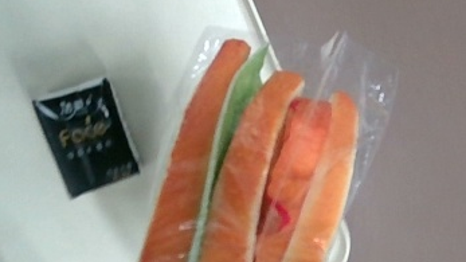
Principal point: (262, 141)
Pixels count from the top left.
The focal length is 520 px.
Input: How many m is the sandwich from the camera along each axis? The axes are x right, y down, z forward; give signed x, y, z.
Output: (-0.003, 0.018, 0.129)
Input: Tell me the coordinates of the black packet in the camera's frame of reference, where the axes are x right, y down, z forward, in m.
Output: (-0.122, -0.003, 0.358)
